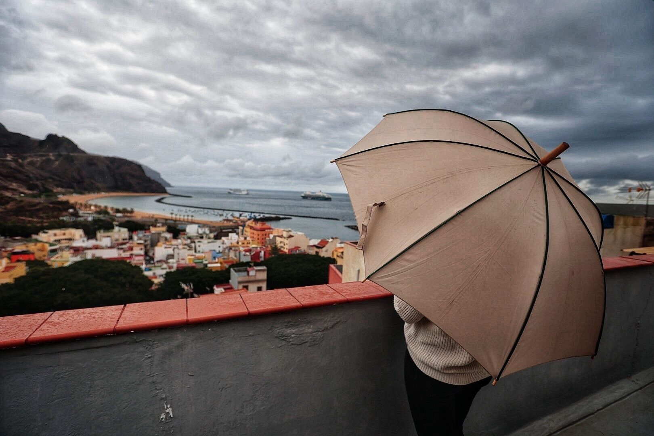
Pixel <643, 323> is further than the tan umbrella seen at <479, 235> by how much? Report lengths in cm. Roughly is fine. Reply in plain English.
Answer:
Around 25 cm deeper.
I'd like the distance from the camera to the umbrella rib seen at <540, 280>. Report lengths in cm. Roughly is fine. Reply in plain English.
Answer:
106 cm from the camera.
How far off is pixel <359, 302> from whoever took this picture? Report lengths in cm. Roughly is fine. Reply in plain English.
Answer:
114 cm or so.
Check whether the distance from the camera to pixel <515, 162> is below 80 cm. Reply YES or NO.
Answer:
NO
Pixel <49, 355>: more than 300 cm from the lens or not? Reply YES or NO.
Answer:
NO
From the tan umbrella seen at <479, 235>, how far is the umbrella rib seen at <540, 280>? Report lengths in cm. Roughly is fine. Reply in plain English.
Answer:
The distance is about 22 cm.
